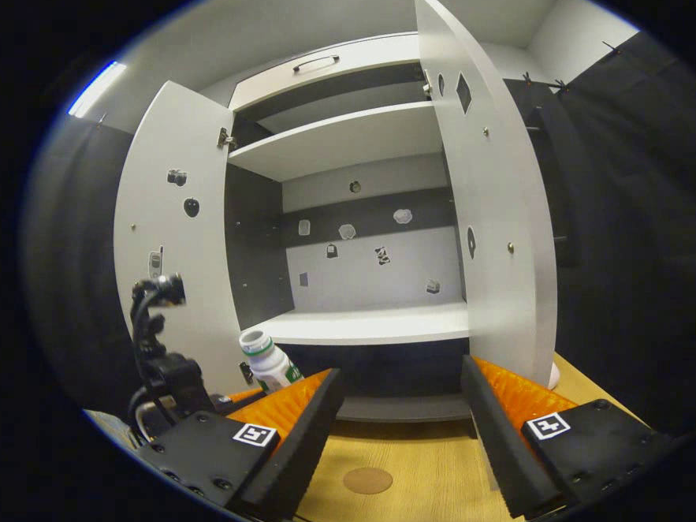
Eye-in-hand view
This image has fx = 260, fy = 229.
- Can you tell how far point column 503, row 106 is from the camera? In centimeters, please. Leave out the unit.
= 12
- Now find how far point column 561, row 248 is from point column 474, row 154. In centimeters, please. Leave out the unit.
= 80
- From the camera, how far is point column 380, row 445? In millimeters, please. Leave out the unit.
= 474
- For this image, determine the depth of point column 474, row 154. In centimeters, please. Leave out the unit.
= 20
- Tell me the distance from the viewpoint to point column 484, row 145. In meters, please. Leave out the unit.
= 0.17
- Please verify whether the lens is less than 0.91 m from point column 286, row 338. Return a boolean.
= true
